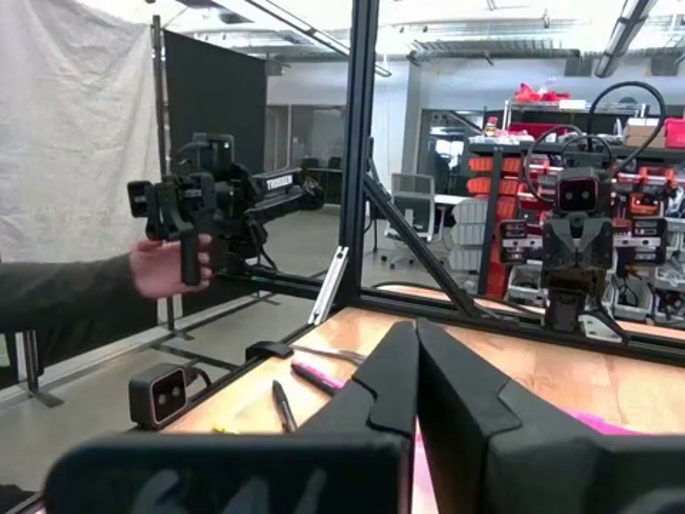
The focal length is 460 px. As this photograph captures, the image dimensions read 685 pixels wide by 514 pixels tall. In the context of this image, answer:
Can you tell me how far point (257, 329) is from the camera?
2590 mm

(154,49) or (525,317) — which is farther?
(154,49)

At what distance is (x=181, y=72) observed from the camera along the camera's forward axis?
2329mm

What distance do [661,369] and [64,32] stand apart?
2196 millimetres

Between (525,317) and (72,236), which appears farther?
(72,236)

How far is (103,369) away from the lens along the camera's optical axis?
2082 millimetres

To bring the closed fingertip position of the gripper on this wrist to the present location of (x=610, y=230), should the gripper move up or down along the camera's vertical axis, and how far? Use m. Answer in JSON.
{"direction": "up", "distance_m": 0.048}

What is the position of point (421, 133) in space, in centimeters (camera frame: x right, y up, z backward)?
(76.8, 118.9, -443.0)

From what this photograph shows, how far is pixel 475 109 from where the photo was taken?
14.219 ft

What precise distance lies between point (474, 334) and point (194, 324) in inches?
85.02

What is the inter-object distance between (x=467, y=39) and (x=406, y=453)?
15.358 ft

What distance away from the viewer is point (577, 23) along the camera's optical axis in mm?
3808

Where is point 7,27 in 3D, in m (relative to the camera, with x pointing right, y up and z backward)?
(-1.160, 0.796, -1.663)

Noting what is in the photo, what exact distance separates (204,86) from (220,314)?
126.7 cm

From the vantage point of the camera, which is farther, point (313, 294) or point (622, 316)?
point (622, 316)

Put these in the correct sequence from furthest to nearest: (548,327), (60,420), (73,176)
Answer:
(73,176)
(60,420)
(548,327)

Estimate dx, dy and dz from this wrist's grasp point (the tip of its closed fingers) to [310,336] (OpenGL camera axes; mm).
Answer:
(-60, -90, -533)

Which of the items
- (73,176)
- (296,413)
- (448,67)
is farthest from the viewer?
(448,67)

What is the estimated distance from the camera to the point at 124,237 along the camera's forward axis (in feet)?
7.112

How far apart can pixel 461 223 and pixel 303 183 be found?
189.4 cm

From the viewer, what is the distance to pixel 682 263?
1.725m

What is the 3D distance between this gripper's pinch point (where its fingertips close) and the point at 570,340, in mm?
613

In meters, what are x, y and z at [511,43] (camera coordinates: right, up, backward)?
(1.513, 1.907, -4.046)

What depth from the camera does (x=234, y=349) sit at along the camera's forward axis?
7.595 ft

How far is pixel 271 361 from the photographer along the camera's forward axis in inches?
22.14

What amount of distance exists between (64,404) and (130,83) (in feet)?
4.518

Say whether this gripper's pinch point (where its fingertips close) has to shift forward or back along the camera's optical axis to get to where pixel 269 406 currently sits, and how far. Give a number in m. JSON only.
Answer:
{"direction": "forward", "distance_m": 0.357}
